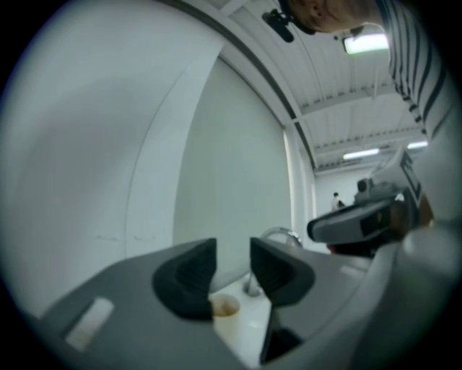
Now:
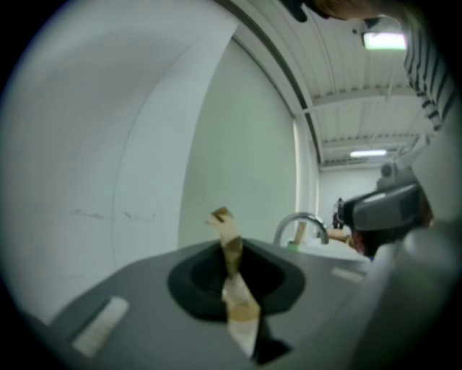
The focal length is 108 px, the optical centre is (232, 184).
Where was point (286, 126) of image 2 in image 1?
[277, 138]
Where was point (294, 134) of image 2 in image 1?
[285, 144]
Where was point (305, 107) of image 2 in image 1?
[294, 117]
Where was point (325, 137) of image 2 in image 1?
[317, 143]
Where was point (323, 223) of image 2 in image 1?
[299, 237]
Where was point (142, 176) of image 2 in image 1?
[144, 210]
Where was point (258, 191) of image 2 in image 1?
[249, 205]
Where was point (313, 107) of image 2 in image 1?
[302, 116]
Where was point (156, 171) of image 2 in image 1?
[154, 206]
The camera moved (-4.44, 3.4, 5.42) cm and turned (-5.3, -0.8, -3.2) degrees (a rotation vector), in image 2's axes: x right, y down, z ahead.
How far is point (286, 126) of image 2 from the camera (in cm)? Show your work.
Match in image 1: (277, 138)
Lens distortion: too large to triangulate
Depth by eye ≈ 119.9 cm
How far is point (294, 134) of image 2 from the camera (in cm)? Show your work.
Match in image 1: (285, 144)
Lens distortion: too large to triangulate
Depth by eye ≈ 148.8 cm
